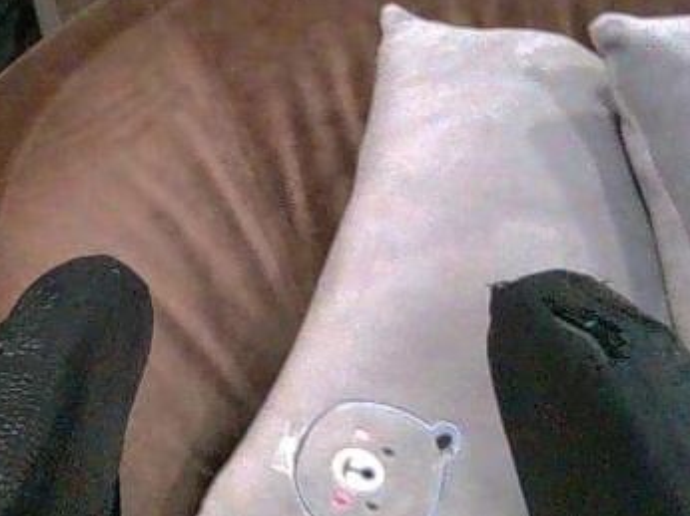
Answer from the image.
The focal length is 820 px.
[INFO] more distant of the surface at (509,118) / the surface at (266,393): The surface at (266,393)
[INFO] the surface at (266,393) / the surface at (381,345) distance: 18.5 centimetres
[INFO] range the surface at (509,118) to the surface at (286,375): 21.6 centimetres
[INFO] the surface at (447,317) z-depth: 47.1 centimetres
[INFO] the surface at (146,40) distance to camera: 59.8 centimetres
